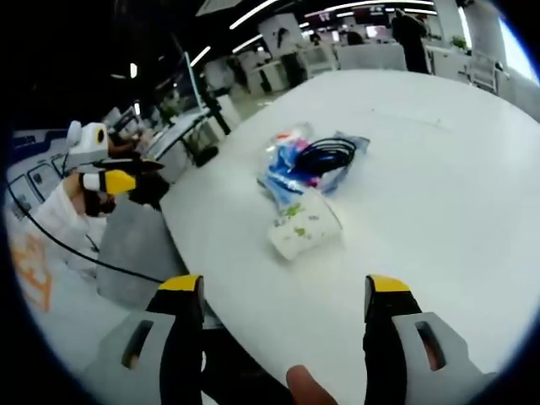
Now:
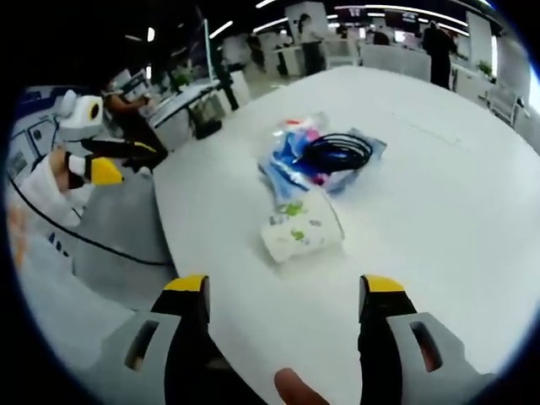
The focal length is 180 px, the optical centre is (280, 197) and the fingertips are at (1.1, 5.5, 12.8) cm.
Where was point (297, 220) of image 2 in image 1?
[298, 218]
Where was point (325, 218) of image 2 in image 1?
[321, 213]
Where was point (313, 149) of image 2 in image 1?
[304, 157]
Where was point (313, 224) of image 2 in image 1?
[311, 219]
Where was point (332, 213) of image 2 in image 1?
[328, 209]
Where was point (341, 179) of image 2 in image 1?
[333, 179]
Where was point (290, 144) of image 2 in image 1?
[283, 157]
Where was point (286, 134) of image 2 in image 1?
[278, 148]
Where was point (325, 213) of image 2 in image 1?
[321, 209]
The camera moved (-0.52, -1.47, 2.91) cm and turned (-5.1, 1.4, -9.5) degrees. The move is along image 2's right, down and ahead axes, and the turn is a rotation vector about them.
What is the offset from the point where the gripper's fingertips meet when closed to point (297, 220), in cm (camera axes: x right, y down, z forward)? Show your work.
Match in image 1: (298, 218)
Lens distortion: small
With the camera's turn undone = (298, 218) rotated by (5.1, -1.4, 9.5) degrees = (291, 204)
Parallax in y = 204 - 220 = -16 px
Pixels from centre = 204 - 197 = 7 px
Depth = (focal length * move down - pixels from centre * move ahead) / parallax = (180 * (-1.47) - 7 * 2.91) / (-16) = (-264.6 - 20.37) / (-16) = -284.97 / (-16) = 17.8 cm
Right of the camera = (x - centre x) * depth / focal length = (297 - 280) * 17.8 / 180 = 1.7 cm
Down from the camera = (y - centre y) * depth / focal length = (220 - 197) * 17.8 / 180 = 2.3 cm
Offset = (right, down, depth) - fingertips = (1.7, 2.3, 17.8) - (1.1, 5.5, 12.8) = (0.6, -3.2, 5.0) cm
Between the fingers? no
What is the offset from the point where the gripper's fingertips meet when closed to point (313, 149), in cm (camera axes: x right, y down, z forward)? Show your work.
Match in image 1: (304, 157)
Lens distortion: small
With the camera's turn undone = (304, 157) rotated by (5.1, -1.4, 9.5) degrees = (308, 144)
Parallax in x = 308 - 313 = -5 px, too small to triangulate
Estimated depth ≈ 29.0 cm
Right of the camera ≈ 5.6 cm
Down from the camera ≈ -8.0 cm
Offset = (right, down, depth) - fingertips = (5.6, -8.0, 29.0) - (1.1, 5.5, 12.8) = (4.5, -13.5, 16.2) cm
Between the fingers? no
